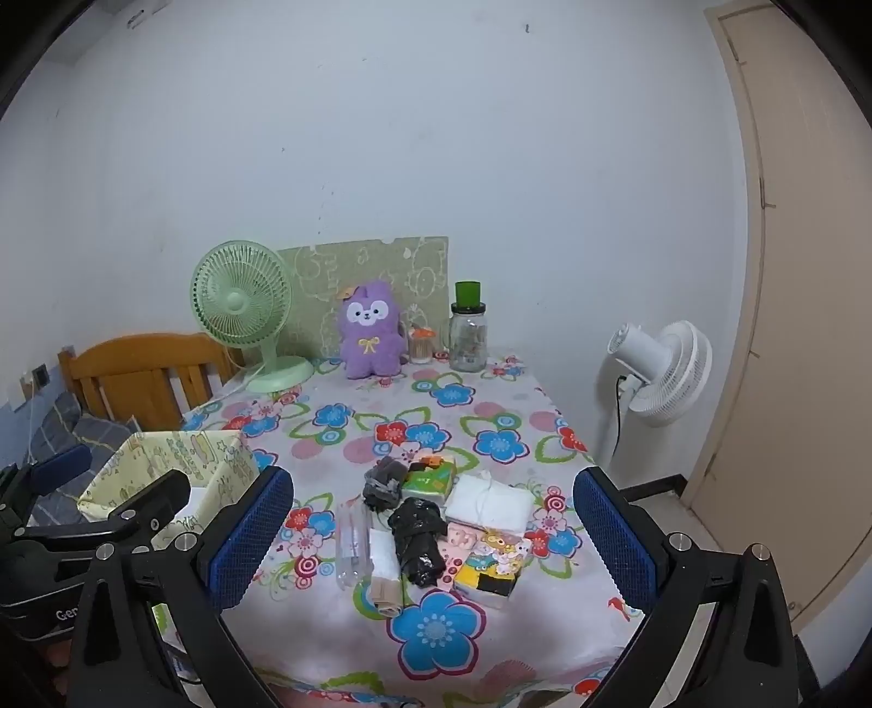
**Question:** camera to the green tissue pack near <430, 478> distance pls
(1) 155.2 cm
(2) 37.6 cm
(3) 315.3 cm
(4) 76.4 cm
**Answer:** 2

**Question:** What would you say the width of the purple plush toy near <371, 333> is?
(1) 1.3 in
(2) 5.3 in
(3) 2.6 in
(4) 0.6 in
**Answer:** 2

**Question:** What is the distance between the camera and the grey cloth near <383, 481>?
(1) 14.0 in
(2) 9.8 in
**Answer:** 1

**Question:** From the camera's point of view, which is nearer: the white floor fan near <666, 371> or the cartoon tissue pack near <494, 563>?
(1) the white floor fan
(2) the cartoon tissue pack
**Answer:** 2

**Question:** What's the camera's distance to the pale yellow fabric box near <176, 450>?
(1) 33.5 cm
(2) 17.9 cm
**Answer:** 1

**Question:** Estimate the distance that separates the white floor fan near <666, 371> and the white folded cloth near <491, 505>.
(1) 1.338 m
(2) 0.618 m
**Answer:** 2

